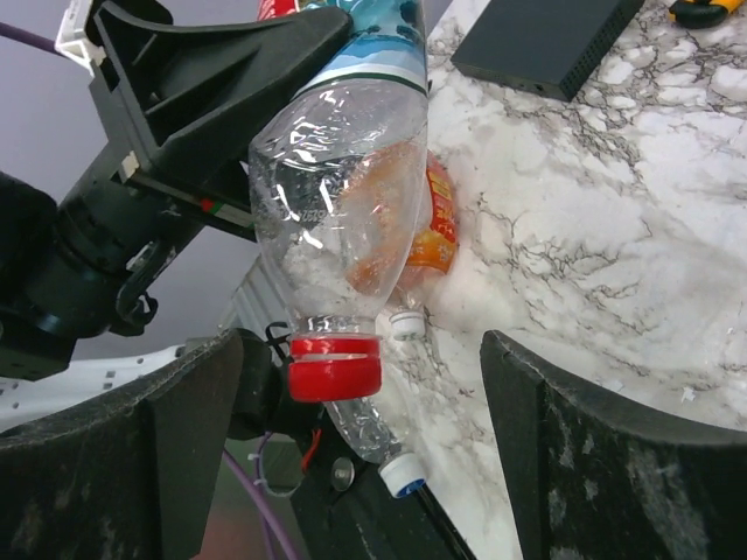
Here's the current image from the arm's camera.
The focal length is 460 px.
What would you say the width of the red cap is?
0.018 m
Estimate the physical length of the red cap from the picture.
0.029 m
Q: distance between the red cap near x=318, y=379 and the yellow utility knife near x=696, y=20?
0.389 m
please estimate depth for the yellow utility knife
0.333 m
